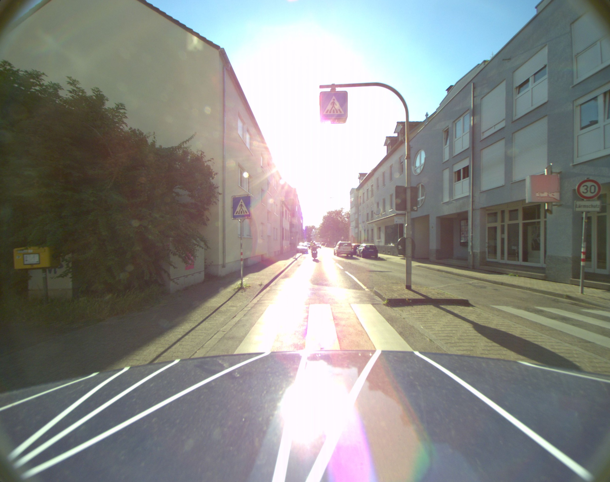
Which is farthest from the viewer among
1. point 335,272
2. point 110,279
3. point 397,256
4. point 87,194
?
point 397,256

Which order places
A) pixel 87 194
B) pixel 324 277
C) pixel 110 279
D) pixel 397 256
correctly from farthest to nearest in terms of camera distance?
pixel 397 256, pixel 324 277, pixel 87 194, pixel 110 279

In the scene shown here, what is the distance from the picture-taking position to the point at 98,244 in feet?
14.3

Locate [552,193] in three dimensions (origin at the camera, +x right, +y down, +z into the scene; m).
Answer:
(9.11, -1.86, 7.93)

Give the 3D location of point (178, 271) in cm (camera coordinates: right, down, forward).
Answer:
(-393, 86, 658)

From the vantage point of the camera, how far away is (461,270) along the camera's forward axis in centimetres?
1535

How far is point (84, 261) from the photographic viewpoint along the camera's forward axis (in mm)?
4569

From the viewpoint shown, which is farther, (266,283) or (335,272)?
(335,272)

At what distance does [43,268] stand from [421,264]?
2213 cm

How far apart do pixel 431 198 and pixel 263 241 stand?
44.2 feet

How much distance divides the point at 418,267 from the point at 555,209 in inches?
485

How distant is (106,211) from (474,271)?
617 inches

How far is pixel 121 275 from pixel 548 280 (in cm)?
1404

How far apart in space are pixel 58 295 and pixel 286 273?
8.53m

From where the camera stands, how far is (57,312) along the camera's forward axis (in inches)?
184

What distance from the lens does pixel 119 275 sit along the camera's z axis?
16.5 ft

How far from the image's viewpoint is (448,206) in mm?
14353

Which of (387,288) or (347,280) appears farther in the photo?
(347,280)

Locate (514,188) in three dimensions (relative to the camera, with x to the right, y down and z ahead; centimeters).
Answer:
(944, -247, 972)

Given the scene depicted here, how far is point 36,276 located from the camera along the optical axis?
14.0 ft

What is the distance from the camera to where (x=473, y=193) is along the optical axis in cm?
1201

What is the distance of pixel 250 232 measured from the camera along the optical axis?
560 inches

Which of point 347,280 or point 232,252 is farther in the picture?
point 347,280
